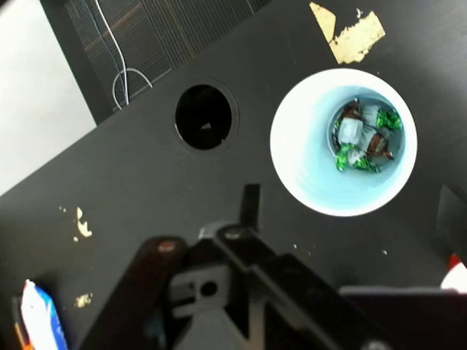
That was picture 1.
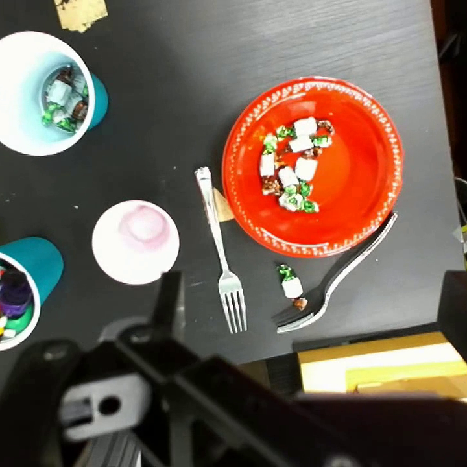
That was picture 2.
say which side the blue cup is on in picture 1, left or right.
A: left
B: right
B: right
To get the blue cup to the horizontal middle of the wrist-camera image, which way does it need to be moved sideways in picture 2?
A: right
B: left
A: right
